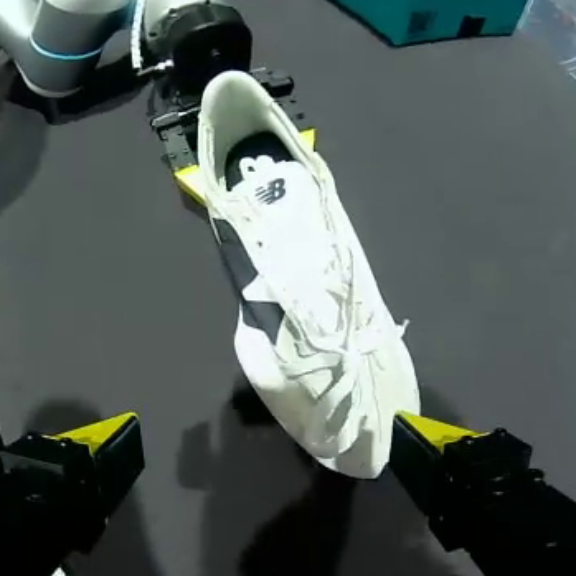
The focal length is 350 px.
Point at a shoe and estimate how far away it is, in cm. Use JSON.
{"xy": [322, 355], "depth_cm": 18.4}
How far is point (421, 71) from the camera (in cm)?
34.6
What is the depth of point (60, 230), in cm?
32.0
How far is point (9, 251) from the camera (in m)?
0.321
